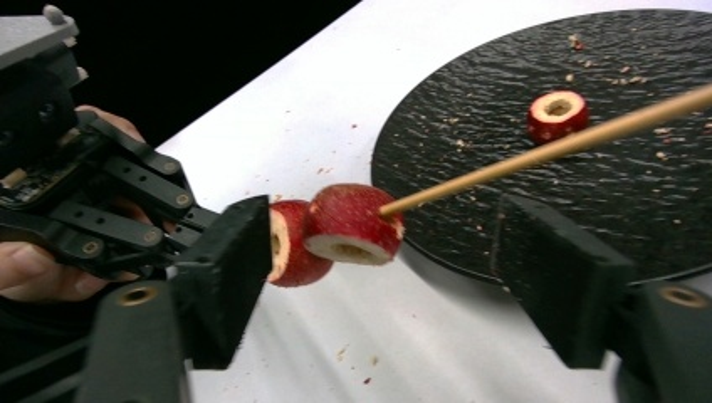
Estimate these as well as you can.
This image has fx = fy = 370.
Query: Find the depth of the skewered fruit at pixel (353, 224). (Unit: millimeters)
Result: around 93 mm
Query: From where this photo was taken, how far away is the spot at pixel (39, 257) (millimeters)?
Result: around 161 mm
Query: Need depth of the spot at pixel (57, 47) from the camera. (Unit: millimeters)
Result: around 150 mm
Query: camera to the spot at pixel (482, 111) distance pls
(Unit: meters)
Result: around 0.242 m
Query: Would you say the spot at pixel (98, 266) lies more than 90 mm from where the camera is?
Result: yes
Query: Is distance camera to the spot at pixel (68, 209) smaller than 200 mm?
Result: yes
